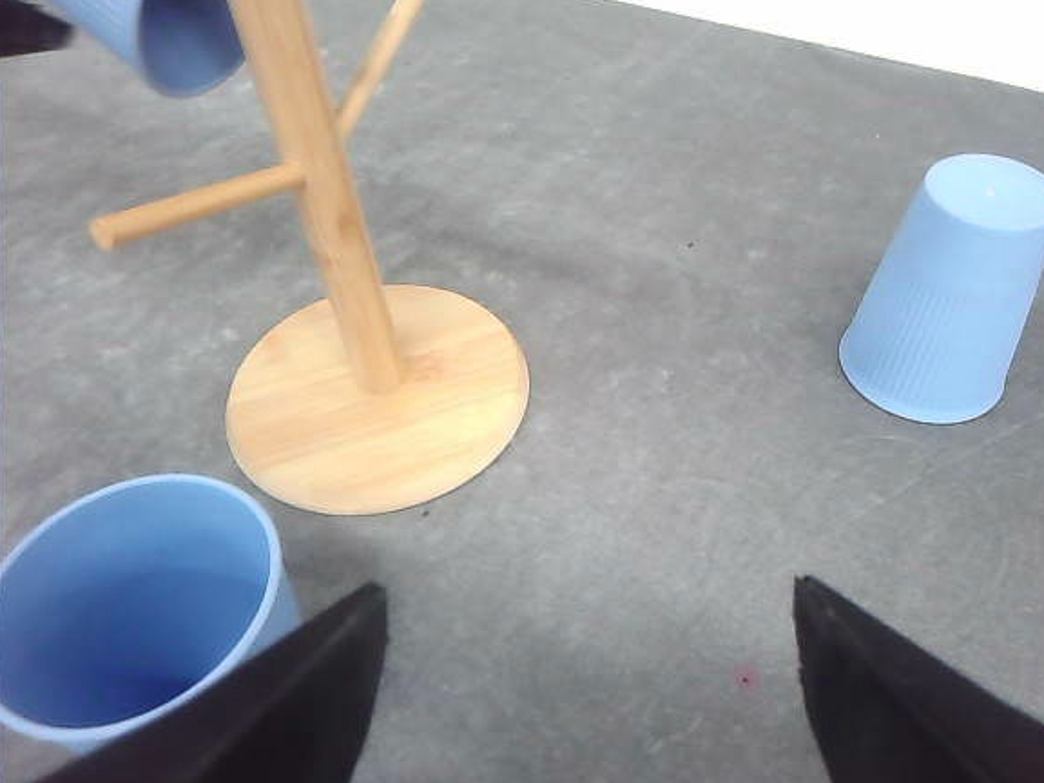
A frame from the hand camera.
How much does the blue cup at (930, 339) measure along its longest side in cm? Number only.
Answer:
12.5
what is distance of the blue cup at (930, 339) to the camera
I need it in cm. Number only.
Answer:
38.0
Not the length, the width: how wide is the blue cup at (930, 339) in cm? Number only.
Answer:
6.8
